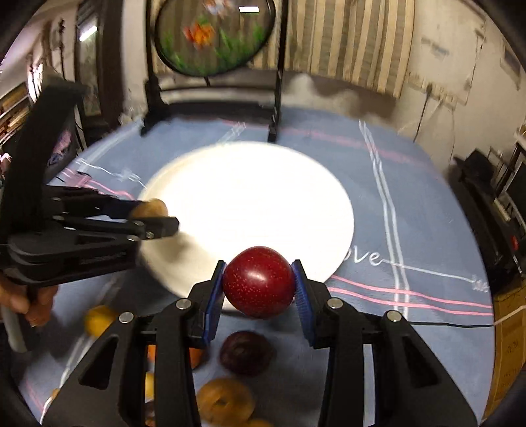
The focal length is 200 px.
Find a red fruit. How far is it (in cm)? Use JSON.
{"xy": [260, 282], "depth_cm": 8.7}
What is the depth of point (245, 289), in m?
0.087
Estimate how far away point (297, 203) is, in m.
0.259
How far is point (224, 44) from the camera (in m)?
0.314
